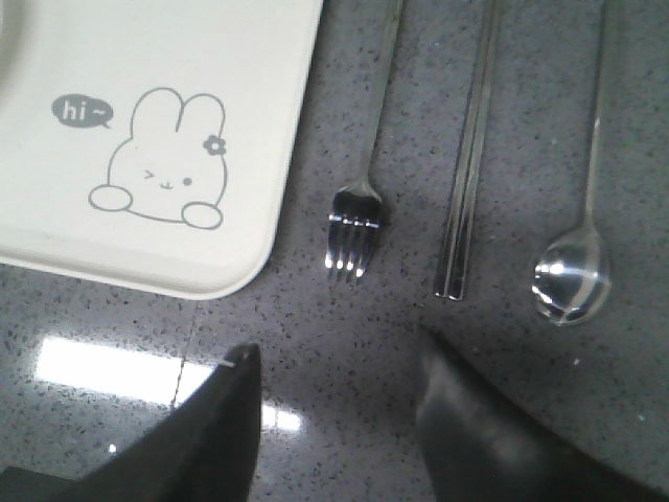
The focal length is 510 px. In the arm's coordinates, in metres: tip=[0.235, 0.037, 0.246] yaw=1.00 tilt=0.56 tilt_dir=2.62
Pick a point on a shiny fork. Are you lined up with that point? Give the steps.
Shiny fork: pixel (353, 225)
Spot straight below the gripper: (350, 360)
Error right in the picture ≈ 0.003 m
Error up in the picture ≈ 0.065 m
Picture right, in the arm's axes = (cos(yaw), sin(yaw)) = (cos(1.00), sin(1.00)) = (0.540, 0.841)
Picture up, in the arm's axes = (-sin(yaw), cos(yaw)) = (-0.841, 0.540)
Move = error right * picture right + error up * picture up = 0.003 * (0.540, 0.841) + 0.065 * (-0.841, 0.540) = (-0.053, 0.038) m
Goal = tip + move = (0.235, 0.037) + (-0.053, 0.038) = (0.182, 0.075) m
Distance to move = sqrt((-0.053)^2 + 0.038^2) = 0.065 m
Lined up (within 0.02 m)? 0.065 >= 0.02, so no
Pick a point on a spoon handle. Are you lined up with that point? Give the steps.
Spoon handle: pixel (602, 96)
Spot straight below the gripper: (350, 360)
Error right in the picture ≈ 0.135 m
Error up in the picture ≈ 0.133 m
Picture right, in the arm's axes = (cos(yaw), sin(yaw)) = (cos(1.00), sin(1.00)) = (0.540, 0.841)
Picture up, in the arm's axes = (-sin(yaw), cos(yaw)) = (-0.841, 0.540)
Move = error right * picture right + error up * picture up = 0.135 * (0.540, 0.841) + 0.133 * (-0.841, 0.540) = (-0.039, 0.185) m
Goal = tip + move = (0.235, 0.037) + (-0.039, 0.185) = (0.196, 0.222) m
Distance to move = sqrt((-0.039)^2 + 0.185^2) = 0.189 m
Lined up (within 0.02 m)? 0.189 >= 0.02, so no
